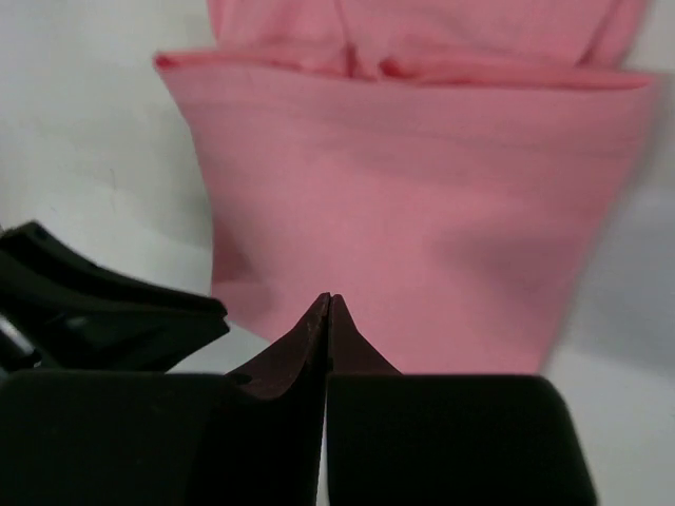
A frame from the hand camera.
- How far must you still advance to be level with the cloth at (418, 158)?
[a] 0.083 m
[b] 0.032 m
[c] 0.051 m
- [a] 0.083 m
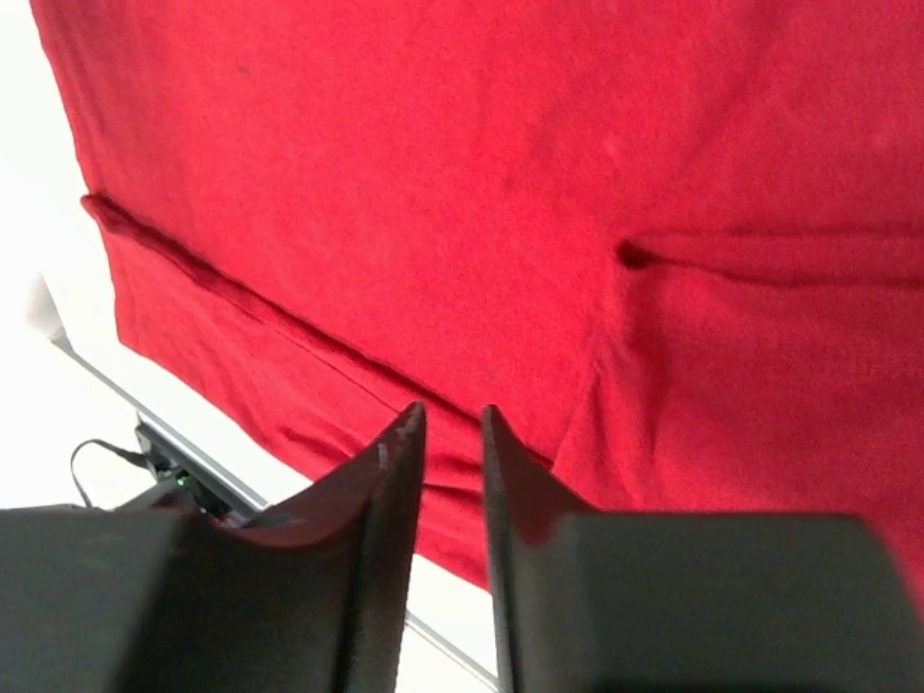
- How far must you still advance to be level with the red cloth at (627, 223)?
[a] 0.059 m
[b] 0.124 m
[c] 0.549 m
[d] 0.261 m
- [a] 0.059 m
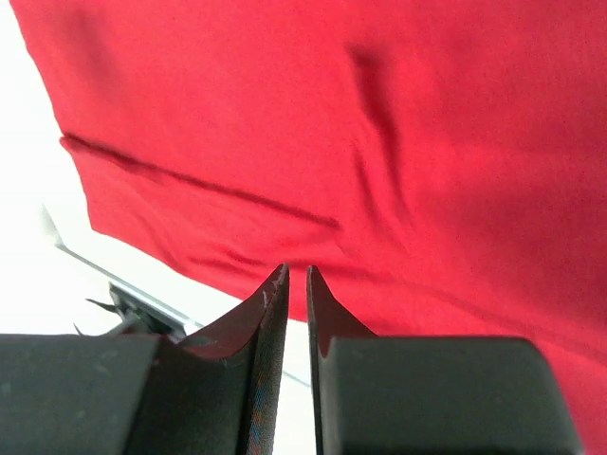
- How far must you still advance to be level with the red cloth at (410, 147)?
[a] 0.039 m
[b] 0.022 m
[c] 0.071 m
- [c] 0.071 m
